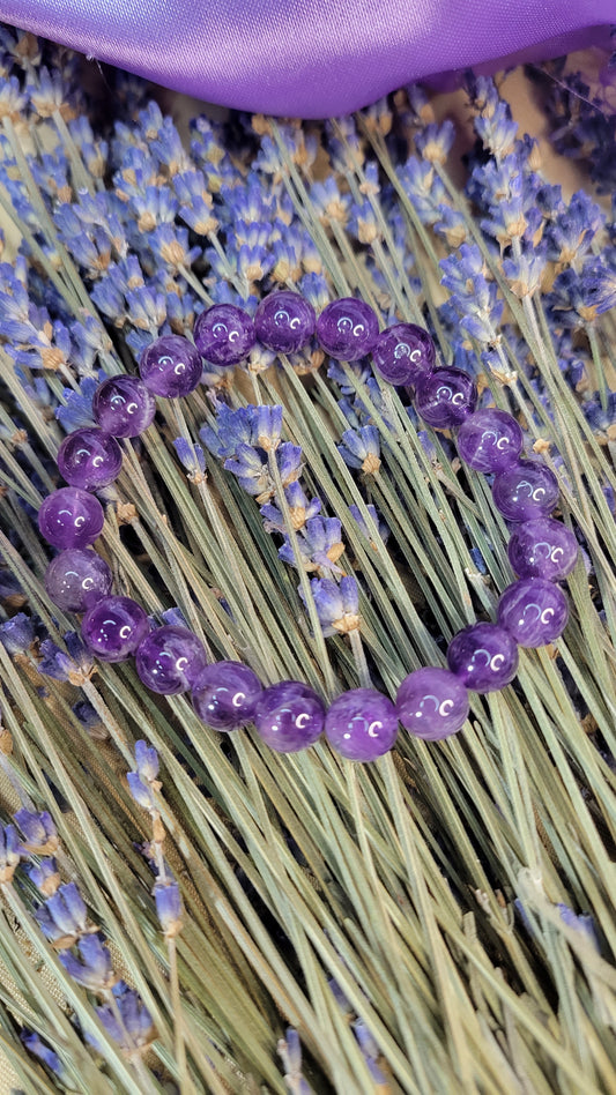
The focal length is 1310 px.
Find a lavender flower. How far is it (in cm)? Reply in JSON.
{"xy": [126, 1021], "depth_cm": 14.1}
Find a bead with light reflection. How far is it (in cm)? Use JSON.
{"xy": [170, 660], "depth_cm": 14.9}
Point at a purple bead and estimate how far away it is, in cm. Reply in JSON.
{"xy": [432, 704], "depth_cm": 14.4}
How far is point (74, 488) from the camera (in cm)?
15.7
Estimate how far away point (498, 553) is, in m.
0.160
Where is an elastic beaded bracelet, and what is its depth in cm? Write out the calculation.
Location: (292, 698)
Opposite edges: (61, 467), (565, 605)
Span in pixels = √((565 - 61)² + (605 - 467)²) = 523 px
Physical span ≈ 6.1 cm
Distance from the camera = focal length · physical span / span in pixels = 1310 · 6.1 / 523 = 15.3 cm
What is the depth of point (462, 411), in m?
0.161
